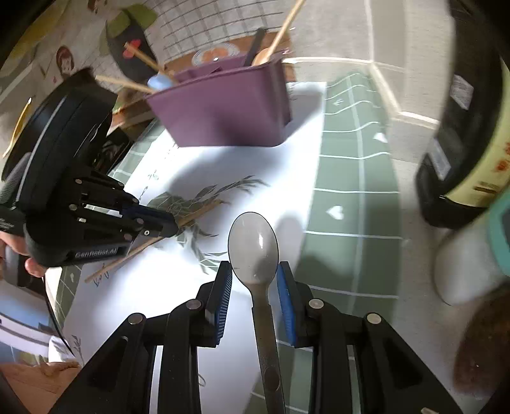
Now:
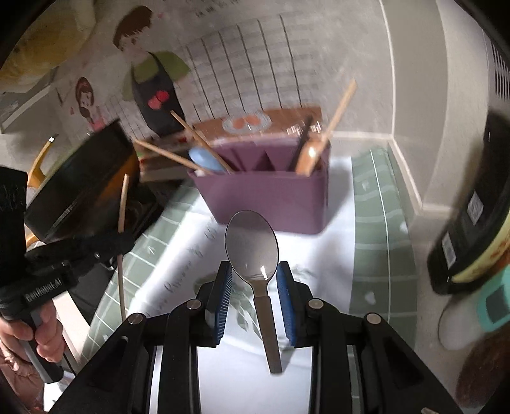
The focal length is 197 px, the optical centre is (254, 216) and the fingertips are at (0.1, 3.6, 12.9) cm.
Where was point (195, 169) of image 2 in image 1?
[150, 92]
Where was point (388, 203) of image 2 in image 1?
[363, 116]
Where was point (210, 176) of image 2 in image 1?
[162, 94]
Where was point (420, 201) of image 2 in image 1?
[398, 108]
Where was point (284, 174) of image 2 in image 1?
[226, 72]
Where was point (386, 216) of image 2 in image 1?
[360, 127]
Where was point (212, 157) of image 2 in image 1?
[168, 80]
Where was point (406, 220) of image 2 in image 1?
[383, 131]
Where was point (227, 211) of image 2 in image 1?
[183, 129]
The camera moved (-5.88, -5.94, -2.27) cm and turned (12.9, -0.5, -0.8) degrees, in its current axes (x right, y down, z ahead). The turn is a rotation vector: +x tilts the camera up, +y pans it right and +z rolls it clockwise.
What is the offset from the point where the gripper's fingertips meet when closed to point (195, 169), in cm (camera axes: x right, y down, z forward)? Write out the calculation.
Match in image 1: (150, 92)
Lens distortion: too large to triangulate
Depth ≈ 27.2 cm
Right of the camera ≈ -8.5 cm
Down from the camera ≈ -6.8 cm
From the fingertips = (right, down, depth) - fingertips = (-8.5, -6.8, 27.2) - (0.1, 3.6, 12.9) = (-8.6, -10.4, 14.3) cm
Would closing now pinch that exact spot? no
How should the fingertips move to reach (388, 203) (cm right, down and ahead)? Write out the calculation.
Match in image 1: (363, 116)
Lens distortion: too large to triangulate
Depth ≈ 24.3 cm
Right of the camera ≈ 20.0 cm
Down from the camera ≈ -1.9 cm
From the fingertips = (right, down, depth) - fingertips = (20.0, -1.9, 24.3) - (0.1, 3.6, 12.9) = (19.9, -5.5, 11.4) cm
Would closing now pinch that exact spot? no
